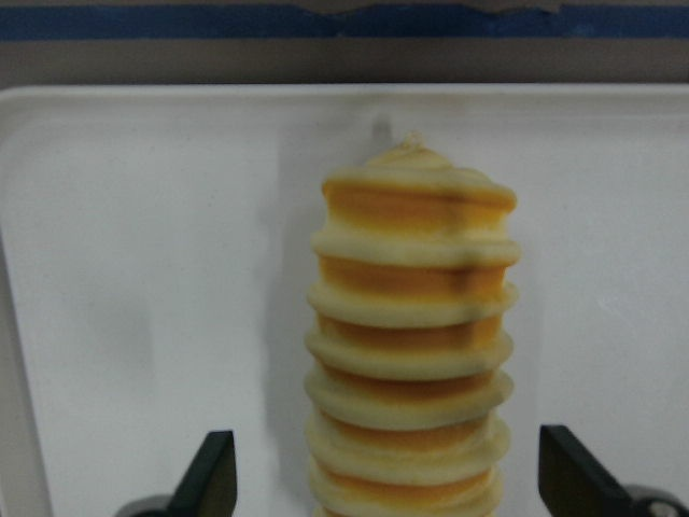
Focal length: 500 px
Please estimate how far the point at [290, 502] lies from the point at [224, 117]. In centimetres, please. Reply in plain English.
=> Looks like 14.7 cm.
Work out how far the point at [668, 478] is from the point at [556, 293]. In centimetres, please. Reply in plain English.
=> Looks like 9.6 cm.
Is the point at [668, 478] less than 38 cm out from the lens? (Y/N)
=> Y.
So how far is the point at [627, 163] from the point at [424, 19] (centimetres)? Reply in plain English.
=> Roughly 8.4 cm in a straight line.
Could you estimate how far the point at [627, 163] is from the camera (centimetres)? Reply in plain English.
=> 17.0 cm.
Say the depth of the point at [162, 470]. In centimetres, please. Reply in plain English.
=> Its depth is about 19.2 cm.
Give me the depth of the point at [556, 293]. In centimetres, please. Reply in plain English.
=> Maybe 18.1 cm.
